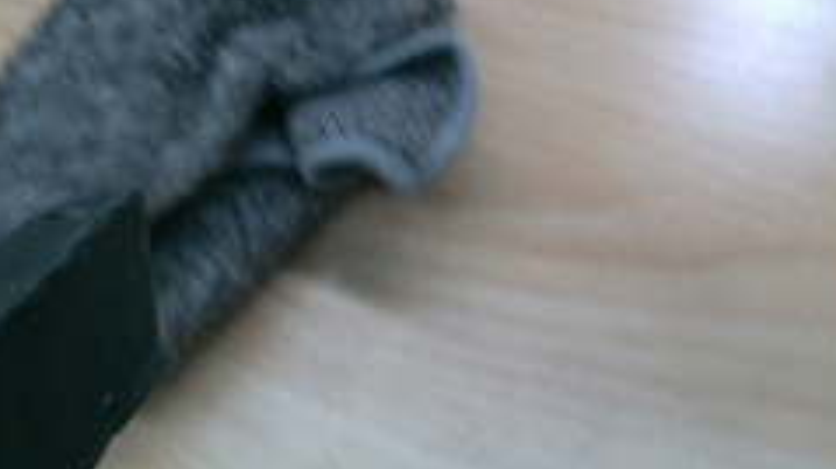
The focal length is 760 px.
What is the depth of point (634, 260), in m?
0.187
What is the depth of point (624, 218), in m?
0.195
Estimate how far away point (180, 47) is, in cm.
17.0
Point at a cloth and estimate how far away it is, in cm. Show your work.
Position in the image: (232, 43)
Edge pixels: (23, 41), (459, 142)
Size in pixels = sqrt((459 - 23)^2 + (142 - 41)^2) = 448 px
Physical size ≈ 10.2 cm
Depth = focal length * physical size / size in pixels = 760 * 10.2 / 448 = 17.3 cm
